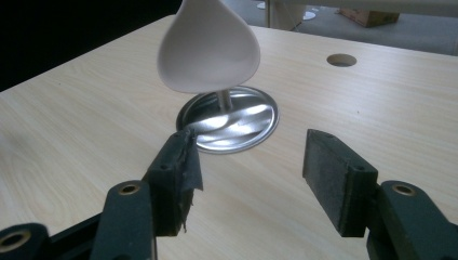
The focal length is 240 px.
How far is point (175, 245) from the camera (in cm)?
21.9
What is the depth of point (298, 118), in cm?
31.9
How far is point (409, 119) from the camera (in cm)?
29.3
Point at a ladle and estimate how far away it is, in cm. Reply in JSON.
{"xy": [209, 56], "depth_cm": 21.7}
